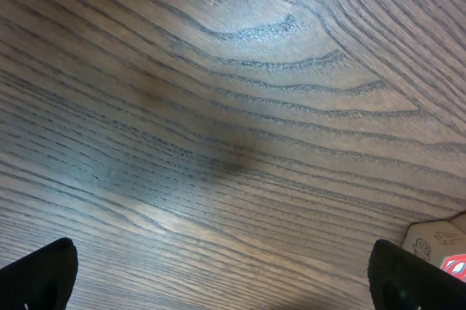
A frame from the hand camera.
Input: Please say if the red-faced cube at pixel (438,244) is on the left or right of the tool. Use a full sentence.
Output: From the hand's current position, the red-faced cube at pixel (438,244) is to the right.
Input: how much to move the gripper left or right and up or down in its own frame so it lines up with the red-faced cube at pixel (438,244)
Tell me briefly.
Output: Shift 14.6 centimetres to the right and 6.1 centimetres down.
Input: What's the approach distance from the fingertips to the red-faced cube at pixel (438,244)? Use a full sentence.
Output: The approach-axis offset between the TCP and the red-faced cube at pixel (438,244) is 6.8 centimetres.
